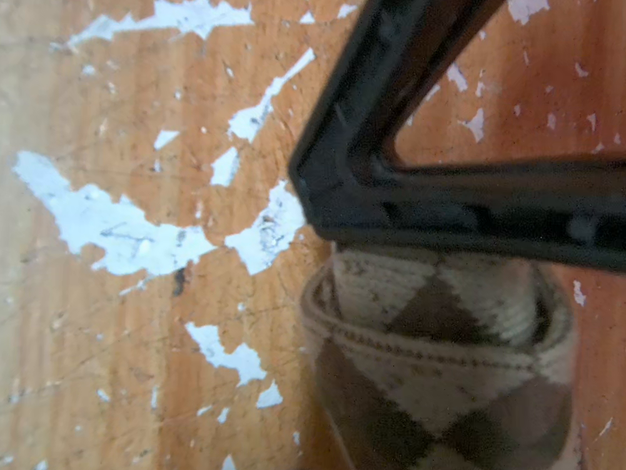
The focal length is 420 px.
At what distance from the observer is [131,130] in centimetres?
10.3

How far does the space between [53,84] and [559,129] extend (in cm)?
14.8

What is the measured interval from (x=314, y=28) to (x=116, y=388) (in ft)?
0.308

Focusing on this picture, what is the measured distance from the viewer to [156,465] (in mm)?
108

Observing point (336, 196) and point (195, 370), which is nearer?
point (336, 196)

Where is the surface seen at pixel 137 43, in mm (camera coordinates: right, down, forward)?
(-36, -39, 103)

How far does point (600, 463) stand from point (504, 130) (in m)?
0.142

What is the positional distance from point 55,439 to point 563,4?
191mm

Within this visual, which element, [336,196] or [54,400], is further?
[54,400]

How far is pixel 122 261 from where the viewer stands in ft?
0.341

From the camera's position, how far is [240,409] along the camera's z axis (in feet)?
0.369

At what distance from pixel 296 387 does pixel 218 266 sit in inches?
1.46

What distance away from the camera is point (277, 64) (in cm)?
11.1

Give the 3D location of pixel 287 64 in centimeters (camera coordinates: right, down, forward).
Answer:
(-0.5, -4.0, 11.2)

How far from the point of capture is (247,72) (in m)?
0.110

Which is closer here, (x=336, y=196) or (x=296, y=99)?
(x=336, y=196)

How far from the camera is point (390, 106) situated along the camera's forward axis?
2.59 inches

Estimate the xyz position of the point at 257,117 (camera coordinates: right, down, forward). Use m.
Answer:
(-0.012, -0.027, 0.111)

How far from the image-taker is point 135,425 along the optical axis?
10.6 centimetres

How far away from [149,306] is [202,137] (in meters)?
0.039

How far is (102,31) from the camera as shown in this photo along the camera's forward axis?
0.331 feet
